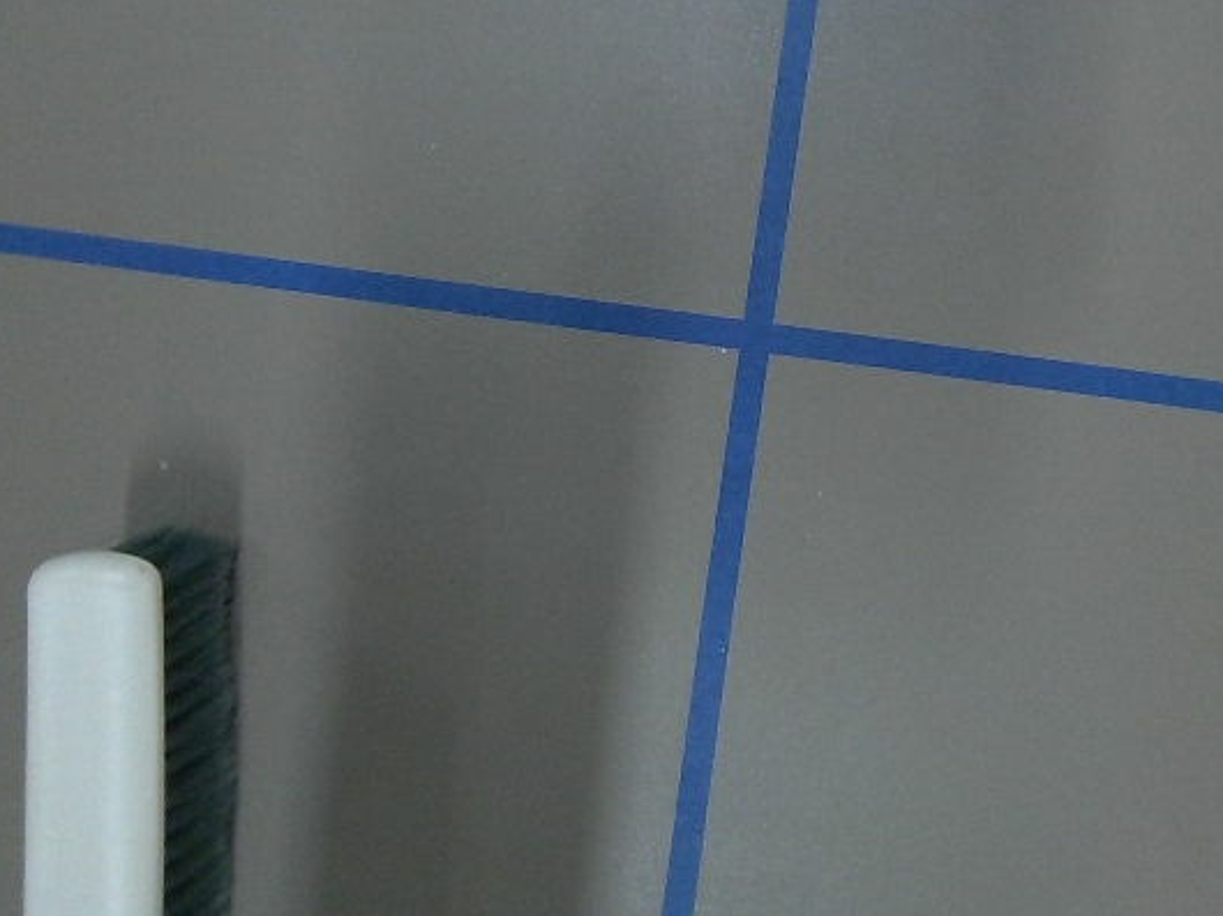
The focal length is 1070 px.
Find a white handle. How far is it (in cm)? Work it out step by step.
Location: (93, 760)
Endpoints: (28, 733), (162, 733)
Size in the image = 162 - 28 = 134 px
Physical size ~ 3.6 cm
Distance = focal length * physical size / size in the image = 1070 * 3.6 / 134 = 28.7 cm
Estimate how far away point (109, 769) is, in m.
0.297
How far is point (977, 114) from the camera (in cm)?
35.0
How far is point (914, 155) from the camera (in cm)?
35.0
